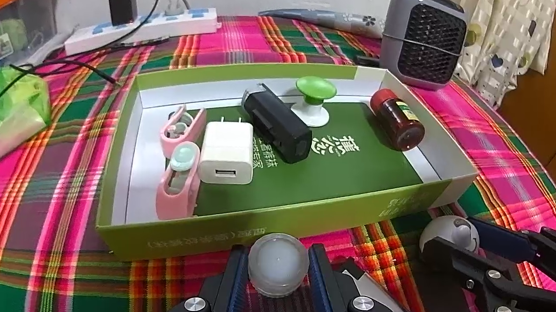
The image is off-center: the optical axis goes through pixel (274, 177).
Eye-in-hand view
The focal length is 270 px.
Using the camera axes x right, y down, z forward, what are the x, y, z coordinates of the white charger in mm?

(-29, -25, 166)

